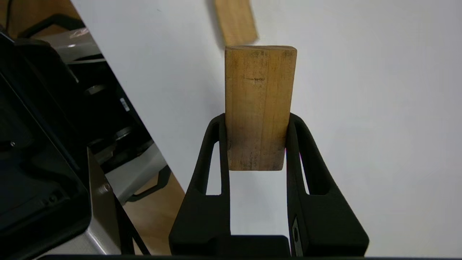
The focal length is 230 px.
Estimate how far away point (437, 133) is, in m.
0.300
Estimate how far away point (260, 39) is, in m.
0.263
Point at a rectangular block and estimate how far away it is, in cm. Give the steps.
Position in the image: (259, 104)
Opposite edges: (225, 108), (290, 108)
Apparent size = 290 - 225 = 65 px
Actual size ≈ 3.3 cm
Depth = focal length · actual size / apparent size = 230 · 3.3 / 65 = 11.7 cm
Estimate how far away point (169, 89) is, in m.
0.264
